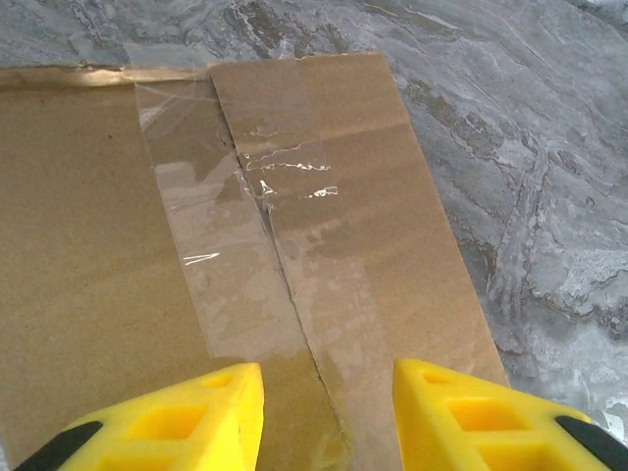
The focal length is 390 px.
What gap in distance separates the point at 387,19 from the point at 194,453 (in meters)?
0.394

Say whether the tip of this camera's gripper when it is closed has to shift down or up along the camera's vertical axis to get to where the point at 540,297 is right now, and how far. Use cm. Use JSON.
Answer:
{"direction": "down", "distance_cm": 2.5}

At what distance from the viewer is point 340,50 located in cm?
33.2

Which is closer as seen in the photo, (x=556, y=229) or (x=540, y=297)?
(x=540, y=297)

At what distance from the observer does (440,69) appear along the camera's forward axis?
37.5 centimetres

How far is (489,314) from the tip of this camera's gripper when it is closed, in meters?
0.296

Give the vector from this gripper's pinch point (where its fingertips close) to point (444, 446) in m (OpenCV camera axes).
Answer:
(0.017, -0.004, -0.036)

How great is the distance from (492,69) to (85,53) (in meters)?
0.376

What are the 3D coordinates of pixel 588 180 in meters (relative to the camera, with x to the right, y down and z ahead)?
(0.310, -0.064, 0.438)

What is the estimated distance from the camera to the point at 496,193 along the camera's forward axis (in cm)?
37.5

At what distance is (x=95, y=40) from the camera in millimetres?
254

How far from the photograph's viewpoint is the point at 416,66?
1.193 ft

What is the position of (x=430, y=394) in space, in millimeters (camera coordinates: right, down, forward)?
(20, 29, 70)

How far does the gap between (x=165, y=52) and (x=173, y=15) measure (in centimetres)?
3.2

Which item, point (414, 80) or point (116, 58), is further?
point (414, 80)

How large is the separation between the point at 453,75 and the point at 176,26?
260 mm

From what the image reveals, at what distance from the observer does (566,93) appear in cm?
45.1

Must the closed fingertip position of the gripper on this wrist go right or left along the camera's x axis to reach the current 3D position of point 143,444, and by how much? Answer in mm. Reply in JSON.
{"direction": "left", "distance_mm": 28}

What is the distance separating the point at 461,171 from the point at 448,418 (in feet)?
1.094

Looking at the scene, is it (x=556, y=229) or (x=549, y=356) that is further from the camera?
(x=556, y=229)

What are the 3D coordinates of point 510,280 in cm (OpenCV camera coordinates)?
(18.2, 4.2, 36.3)

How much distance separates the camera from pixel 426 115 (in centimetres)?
35.7

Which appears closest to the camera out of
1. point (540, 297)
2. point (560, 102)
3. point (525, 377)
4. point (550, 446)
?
point (550, 446)

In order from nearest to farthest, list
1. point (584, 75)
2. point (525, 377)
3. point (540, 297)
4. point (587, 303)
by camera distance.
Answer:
point (525, 377), point (540, 297), point (587, 303), point (584, 75)

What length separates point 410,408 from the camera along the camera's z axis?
75 mm

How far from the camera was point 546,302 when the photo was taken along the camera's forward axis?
37.7 cm

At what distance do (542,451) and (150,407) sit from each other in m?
0.064
